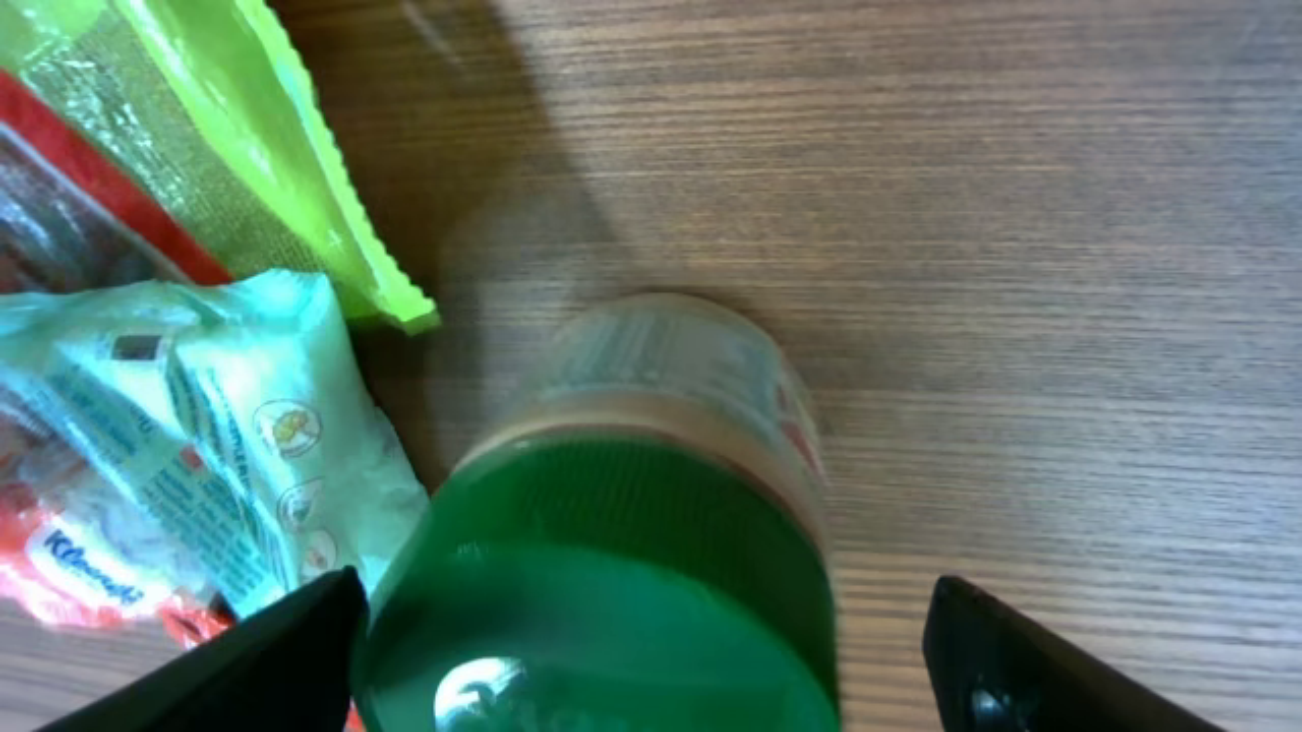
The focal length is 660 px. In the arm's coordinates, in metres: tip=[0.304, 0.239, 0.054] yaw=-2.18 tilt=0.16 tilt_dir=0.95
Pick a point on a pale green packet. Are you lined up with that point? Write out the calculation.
Pale green packet: at (192, 383)
Spot straight below the gripper: (643, 605)
Error right in the picture ≈ -0.091 m
Error up in the picture ≈ 0.016 m
Picture right, in the arm's axes = (cos(yaw), sin(yaw)) = (cos(-2.18), sin(-2.18)) = (-0.572, -0.820)
Picture up, in the arm's axes = (-sin(yaw), cos(yaw)) = (0.820, -0.572)
Move = error right · picture right + error up · picture up = -0.091 · (-0.572, -0.820) + 0.016 · (0.820, -0.572) = (0.065, 0.065) m
Goal = tip + move = (0.304, 0.239) + (0.065, 0.065) = (0.369, 0.304) m
Length of the move = √(0.065² + 0.065²) = 0.092 m
Lined up (within 0.02 m)? 0.092 ≥ 0.02, so no
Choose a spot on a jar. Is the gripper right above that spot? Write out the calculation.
Jar: at (603, 600)
Spot straight below the gripper: (643, 605)
Error right in the picture ≈ -0.001 m
Error up in the picture ≈ 0.016 m
Picture right, in the arm's axes = (cos(yaw), sin(yaw)) = (cos(-2.18), sin(-2.18)) = (-0.572, -0.820)
Picture up, in the arm's axes = (-sin(yaw), cos(yaw)) = (0.820, -0.572)
Move = error right · picture right + error up · picture up = -0.001 · (-0.572, -0.820) + 0.016 · (0.820, -0.572) = (0.014, -0.008) m
Goal = tip + move = (0.304, 0.239) + (0.014, -0.008) = (0.318, 0.231) m
Length of the move = √(0.014² + (-0.008)²) = 0.016 m
Lined up (within 0.02 m)? 0.016 < 0.02, so yes
